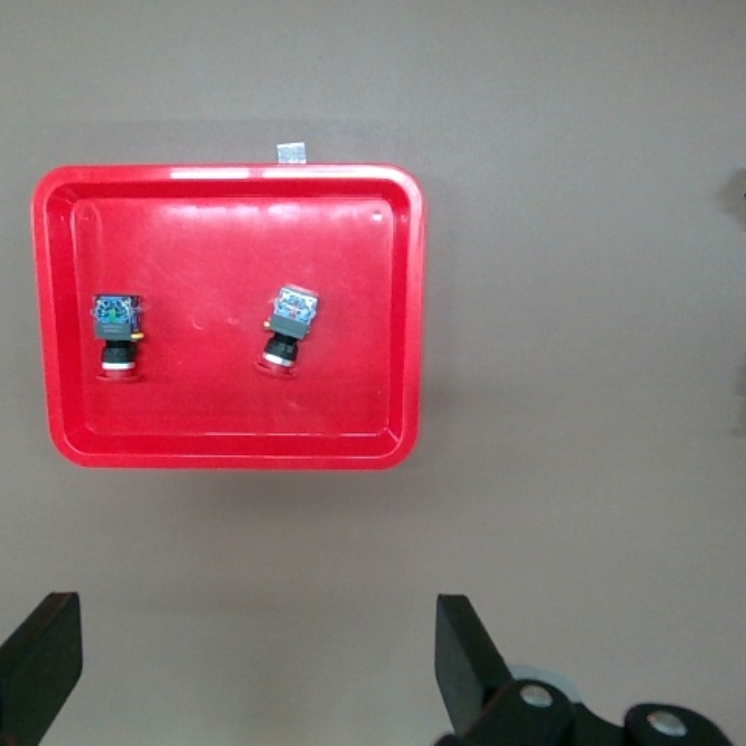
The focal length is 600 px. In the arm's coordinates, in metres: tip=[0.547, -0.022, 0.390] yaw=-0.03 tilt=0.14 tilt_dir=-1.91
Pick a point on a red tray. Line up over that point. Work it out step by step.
Red tray: pixel (205, 241)
Going straight down, the gripper lands at: (304, 353)
Gap right in the picture ~ -0.085 m
Gap up in the picture ~ 0.102 m
Picture right, in the arm's axes = (cos(yaw), sin(yaw)) = (cos(-0.03), sin(-0.03)) = (1.000, -0.030)
Picture up, in the arm's axes = (-sin(yaw), cos(yaw)) = (0.030, 1.000)
Move = gap right * picture right + gap up * picture up = -0.085 * (1.000, -0.030) + 0.102 * (0.030, 1.000) = (-0.082, 0.105) m
New position = tip + move = (0.547, -0.022) + (-0.082, 0.105) = (0.465, 0.083) m
Distance to move = sqrt((-0.082)**2 + 0.105**2) = 0.133 m
Lined up before moving (within 0.02 m)? 0.133 >= 0.02, so no
